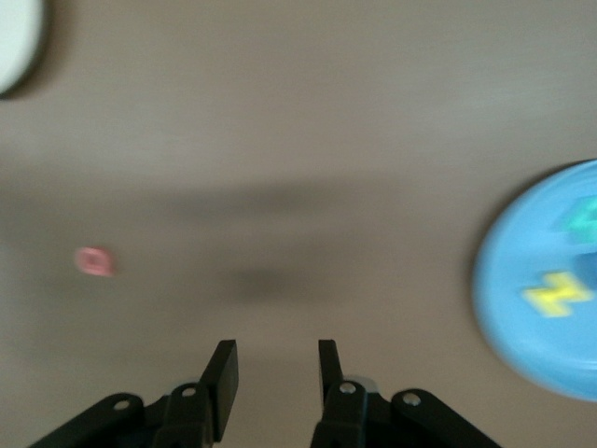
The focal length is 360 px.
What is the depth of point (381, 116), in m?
0.31
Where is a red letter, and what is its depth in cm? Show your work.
Pixel: (94, 262)
Endpoints: (95, 246), (95, 275)
Size in pixels = 275 − 246 = 29 px
Real size ≈ 3.4 cm
Depth = focal length × real size ÷ size in pixels = 360 × 3.4 ÷ 29 = 42.2 cm
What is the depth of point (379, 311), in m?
0.34
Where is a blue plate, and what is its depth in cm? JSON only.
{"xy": [522, 327], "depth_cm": 30.7}
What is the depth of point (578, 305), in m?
0.30
